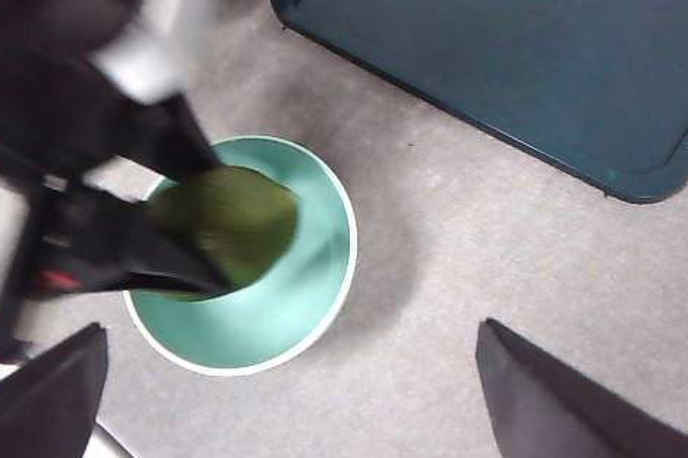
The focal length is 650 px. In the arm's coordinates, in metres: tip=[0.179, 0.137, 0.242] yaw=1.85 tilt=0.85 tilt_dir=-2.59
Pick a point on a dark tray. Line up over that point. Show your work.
Dark tray: at (512, 2)
Spot straight below the gripper: (422, 436)
Offset right in the picture ≈ 0.073 m
Offset up in the picture ≈ 0.239 m
Picture right, in the arm's axes = (cos(yaw), sin(yaw)) = (cos(1.85), sin(1.85)) = (-0.276, 0.961)
Picture up, in the arm's axes = (-sin(yaw), cos(yaw)) = (-0.961, -0.276)
Move = offset right × picture right + offset up × picture up = 0.073 × (-0.276, 0.961) + 0.239 × (-0.961, -0.276) = (-0.250, 0.004) m
Target = tip + move = (0.179, 0.137) + (-0.250, 0.004) = (-0.071, 0.141) m
Length of the move = √((-0.250)² + 0.004²) = 0.250 m
Lined up before the move (within 0.02 m)? 0.250 ≥ 0.02, so no
